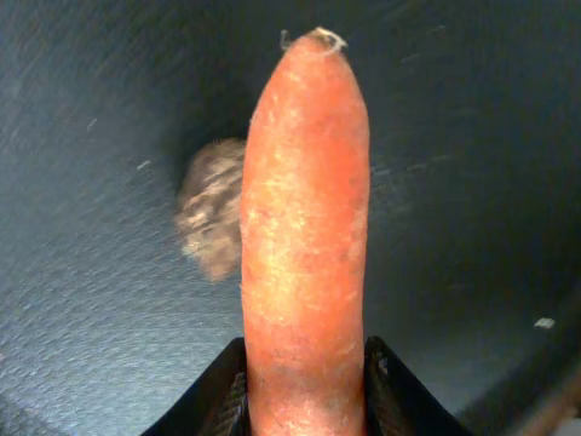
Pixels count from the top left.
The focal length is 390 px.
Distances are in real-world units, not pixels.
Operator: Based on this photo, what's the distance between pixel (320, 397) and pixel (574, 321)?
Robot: Looks like 23.6 cm.
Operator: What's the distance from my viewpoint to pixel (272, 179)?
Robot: It's 7.3 cm away.
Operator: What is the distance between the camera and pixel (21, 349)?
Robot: Approximately 14.1 cm.
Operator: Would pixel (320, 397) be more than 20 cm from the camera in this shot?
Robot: No
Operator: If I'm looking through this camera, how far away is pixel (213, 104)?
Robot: Around 13.6 cm.
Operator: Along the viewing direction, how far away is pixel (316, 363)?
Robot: That's 7.6 cm.
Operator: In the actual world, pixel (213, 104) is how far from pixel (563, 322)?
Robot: roughly 24.4 cm
